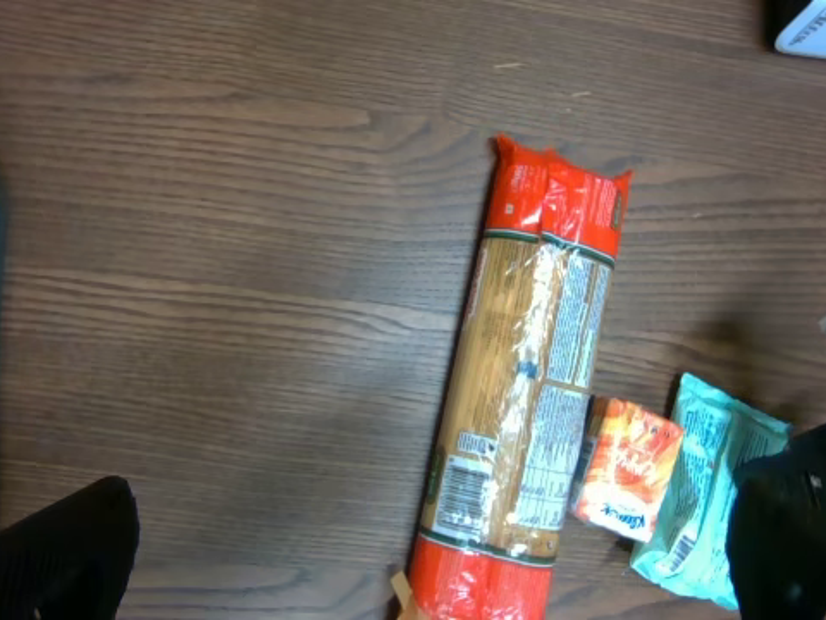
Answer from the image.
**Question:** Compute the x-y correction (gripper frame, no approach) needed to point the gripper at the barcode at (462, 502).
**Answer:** 2.1 cm right and 16.3 cm down.

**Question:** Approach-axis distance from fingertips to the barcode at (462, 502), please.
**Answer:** 16.6 cm.

